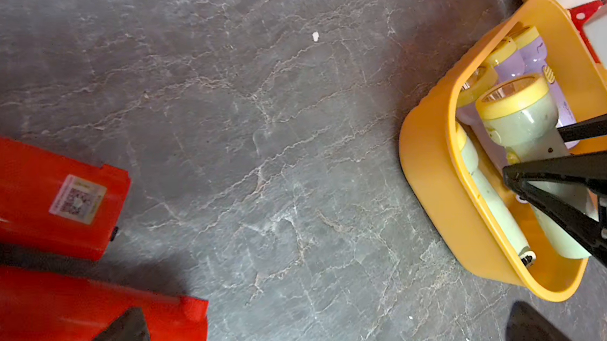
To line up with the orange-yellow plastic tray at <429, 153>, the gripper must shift right.
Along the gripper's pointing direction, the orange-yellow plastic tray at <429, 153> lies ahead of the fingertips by 5.8in.
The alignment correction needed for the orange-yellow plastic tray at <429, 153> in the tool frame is 2.7in right and 1.7in down.
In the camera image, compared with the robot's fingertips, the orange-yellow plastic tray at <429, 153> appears higher.
